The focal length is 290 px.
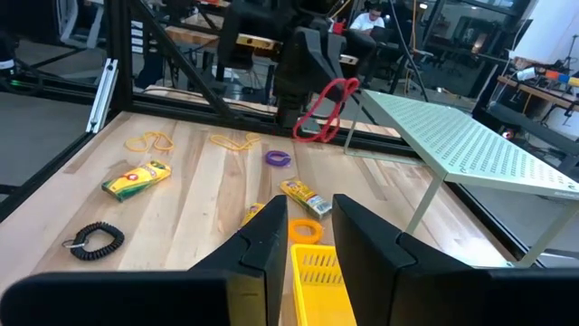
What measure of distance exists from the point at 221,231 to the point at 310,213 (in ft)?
0.467

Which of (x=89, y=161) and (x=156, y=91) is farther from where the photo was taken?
(x=156, y=91)

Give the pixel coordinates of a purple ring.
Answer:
[278, 158]

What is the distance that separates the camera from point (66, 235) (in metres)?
0.333

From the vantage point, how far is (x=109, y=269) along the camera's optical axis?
311mm

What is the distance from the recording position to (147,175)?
43.2 centimetres

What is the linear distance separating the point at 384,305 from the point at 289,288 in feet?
0.979

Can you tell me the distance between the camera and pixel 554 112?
122.60 inches

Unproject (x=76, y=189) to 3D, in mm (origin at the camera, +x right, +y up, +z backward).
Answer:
(-292, -37, -398)

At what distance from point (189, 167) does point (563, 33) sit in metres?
4.592

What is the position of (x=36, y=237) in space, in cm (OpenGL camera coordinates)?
(-28.0, -8.3, -32.3)

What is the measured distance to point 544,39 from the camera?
342.8cm

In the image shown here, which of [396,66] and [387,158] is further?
[396,66]

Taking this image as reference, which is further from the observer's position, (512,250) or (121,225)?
(512,250)

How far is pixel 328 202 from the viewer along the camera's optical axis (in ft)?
1.661

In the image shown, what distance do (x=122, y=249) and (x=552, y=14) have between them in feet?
15.642

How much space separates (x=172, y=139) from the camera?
1.868 ft

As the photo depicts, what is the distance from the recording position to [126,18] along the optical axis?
0.550 meters
